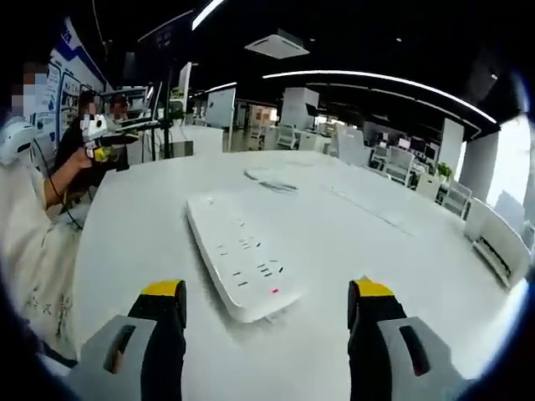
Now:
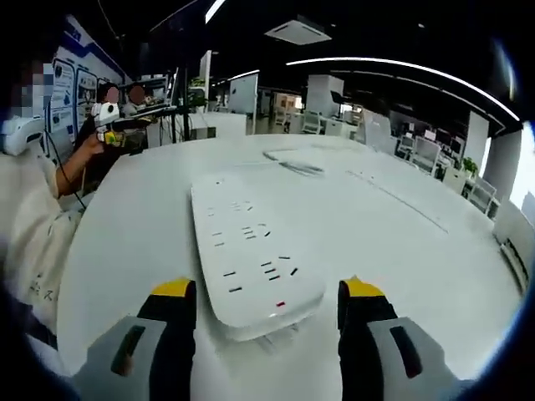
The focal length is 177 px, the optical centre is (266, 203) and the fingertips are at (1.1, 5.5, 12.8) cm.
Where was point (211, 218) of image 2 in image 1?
[214, 233]
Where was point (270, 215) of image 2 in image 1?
[258, 230]
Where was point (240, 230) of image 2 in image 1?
[238, 243]
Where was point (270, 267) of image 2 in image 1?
[264, 267]
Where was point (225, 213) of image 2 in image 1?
[223, 229]
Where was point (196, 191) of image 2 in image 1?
[195, 211]
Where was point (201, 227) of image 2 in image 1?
[206, 241]
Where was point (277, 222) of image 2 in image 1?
[265, 235]
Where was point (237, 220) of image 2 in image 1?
[234, 235]
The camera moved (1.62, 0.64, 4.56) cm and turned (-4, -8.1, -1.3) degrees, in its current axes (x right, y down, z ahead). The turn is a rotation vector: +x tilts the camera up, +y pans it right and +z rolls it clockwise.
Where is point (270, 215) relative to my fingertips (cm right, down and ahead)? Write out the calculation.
In image 1: (258, 230)
Lens distortion: small
Corrected for the turn = (258, 230) rotated by (4, 8.1, 1.3) degrees = (283, 218)
Parallax in x = 283 - 270 = 13 px
Pixels from centre = 283 - 266 = 17 px
Depth = (focal length · move right - pixels from centre · move ahead) / parallax = (177 · 1.62 - 17 · 4.56) / 13 = (286.74 - 77.52) / 13 = 209.22 / 13 = 16.1 cm
Right of the camera = (x - centre x) · depth / focal length = (270 - 266) · 16.1 / 177 = 0.4 cm
Down from the camera = (y - centre y) · depth / focal length = (215 - 203) · 16.1 / 177 = 1.1 cm
Offset = (right, down, depth) - fingertips = (0.4, 1.1, 16.1) - (1.1, 5.5, 12.8) = (-0.7, -4.4, 3.3) cm
Is that point where the fingertips would close? no
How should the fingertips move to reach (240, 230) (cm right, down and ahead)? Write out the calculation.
In image 1: (238, 243)
Lens distortion: small
Corrected for the turn = (238, 243) rotated by (4, 8.1, 1.3) degrees = (263, 229)
Parallax in x = 263 - 240 = 23 px
Pixels from centre = 263 - 266 = -3 px
Depth = (focal length · move right - pixels from centre · move ahead) / parallax = (177 · 1.62 - (-3) · 4.56) / 23 = (286.74 - (-13.68)) / 23 = 300.42 / 23 = 13.1 cm
Right of the camera = (x - centre x) · depth / focal length = (240 - 266) · 13.1 / 177 = -1.9 cm
Down from the camera = (y - centre y) · depth / focal length = (230 - 203) · 13.1 / 177 = 2.0 cm
Offset = (right, down, depth) - fingertips = (-1.9, 2.0, 13.1) - (1.1, 5.5, 12.8) = (-3.0, -3.5, 0.3) cm
Is that point where the fingertips would close? no
